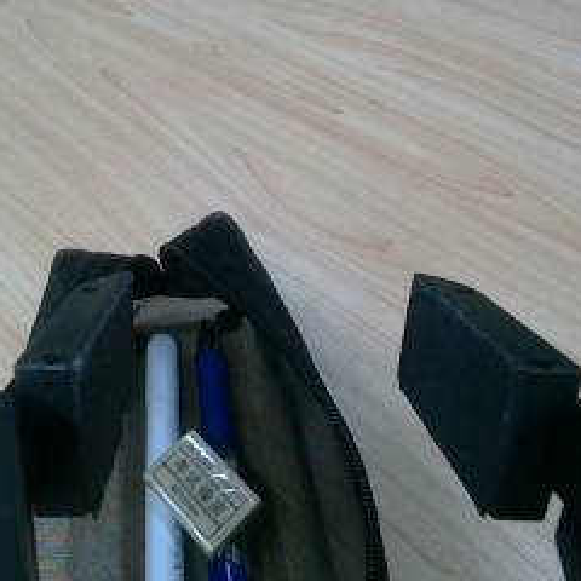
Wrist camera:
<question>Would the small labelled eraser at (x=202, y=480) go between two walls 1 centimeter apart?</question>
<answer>no</answer>
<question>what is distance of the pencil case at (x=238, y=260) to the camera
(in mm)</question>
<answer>I'd estimate 165 millimeters.</answer>
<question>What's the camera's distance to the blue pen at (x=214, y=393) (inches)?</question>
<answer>It's 7.8 inches away.</answer>
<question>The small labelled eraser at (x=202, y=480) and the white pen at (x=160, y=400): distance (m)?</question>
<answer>approx 0.039 meters</answer>
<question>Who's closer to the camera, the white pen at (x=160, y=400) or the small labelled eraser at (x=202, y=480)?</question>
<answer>The small labelled eraser is nearer the lens.</answer>
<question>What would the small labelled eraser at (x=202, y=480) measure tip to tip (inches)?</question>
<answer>Probably 1.3 inches.</answer>
